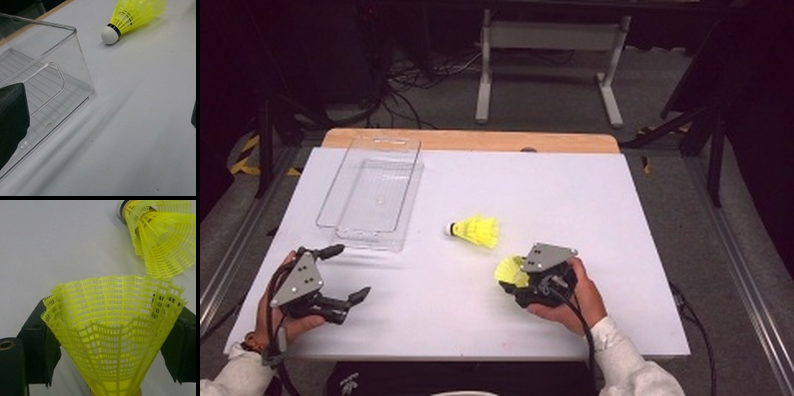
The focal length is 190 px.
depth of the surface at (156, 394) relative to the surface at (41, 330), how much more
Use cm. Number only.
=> 6.3
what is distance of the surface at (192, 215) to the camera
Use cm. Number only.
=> 17.1
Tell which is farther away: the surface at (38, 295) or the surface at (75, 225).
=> surface at (75, 225)
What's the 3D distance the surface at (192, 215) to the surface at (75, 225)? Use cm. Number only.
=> 11.9
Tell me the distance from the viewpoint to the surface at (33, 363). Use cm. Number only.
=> 7.2
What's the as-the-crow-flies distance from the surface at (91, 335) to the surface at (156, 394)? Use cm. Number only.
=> 9.3
